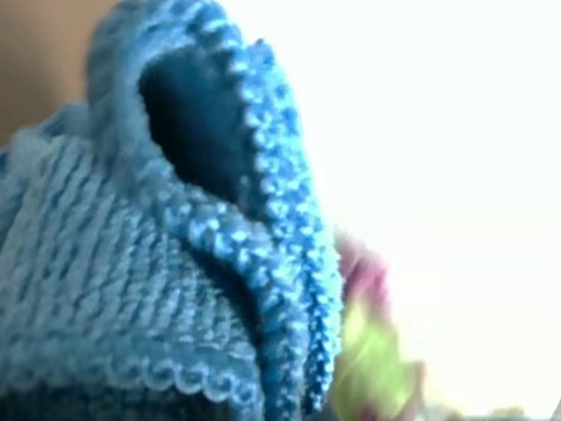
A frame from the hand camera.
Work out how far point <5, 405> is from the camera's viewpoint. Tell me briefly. Maybe 0.062 m.
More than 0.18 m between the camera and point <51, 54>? yes
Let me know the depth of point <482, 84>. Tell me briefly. About 0.419 m from the camera.
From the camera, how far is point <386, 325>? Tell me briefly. Depth: 0.650 m.
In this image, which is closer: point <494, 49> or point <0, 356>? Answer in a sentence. I'd say point <0, 356>.
